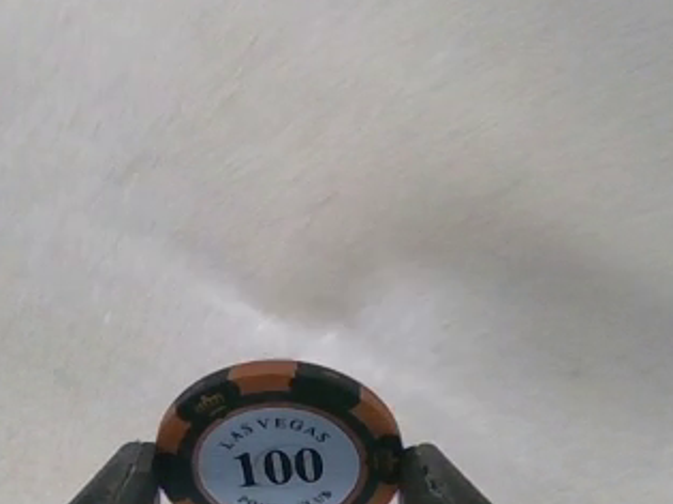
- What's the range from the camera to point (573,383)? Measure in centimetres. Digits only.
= 19.6
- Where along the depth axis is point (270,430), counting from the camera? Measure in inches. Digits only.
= 5.4
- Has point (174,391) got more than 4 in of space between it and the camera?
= yes
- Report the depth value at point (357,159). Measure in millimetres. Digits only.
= 181
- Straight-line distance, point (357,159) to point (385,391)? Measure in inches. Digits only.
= 2.0
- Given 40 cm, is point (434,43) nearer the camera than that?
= yes
